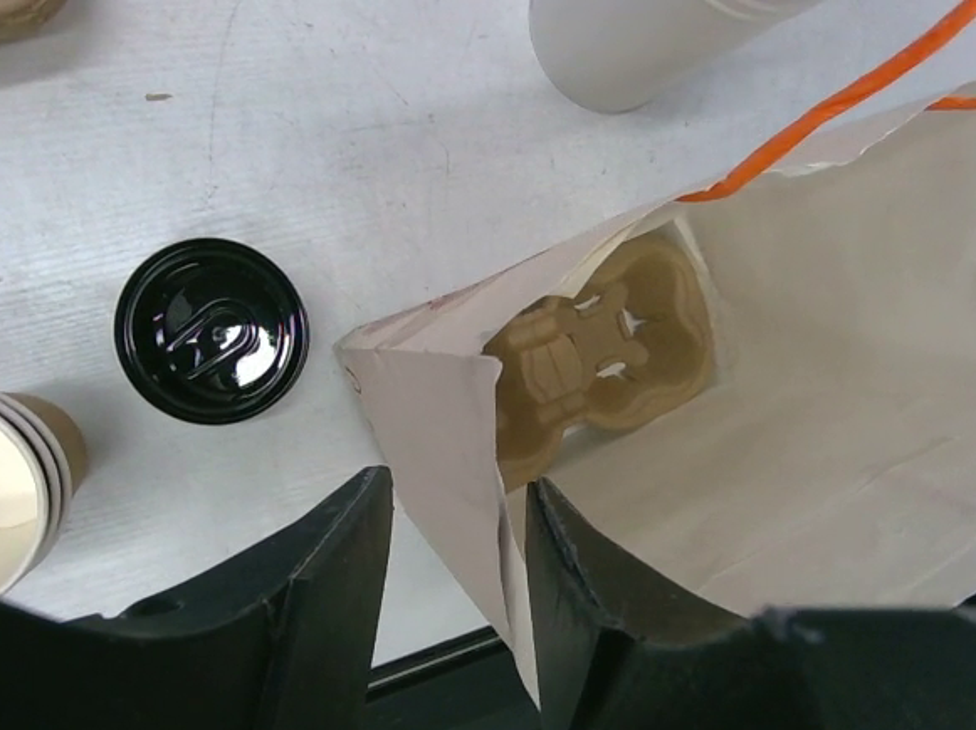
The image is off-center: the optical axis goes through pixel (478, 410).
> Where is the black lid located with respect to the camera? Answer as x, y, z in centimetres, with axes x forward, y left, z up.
(32.9, 13.4, 4.5)
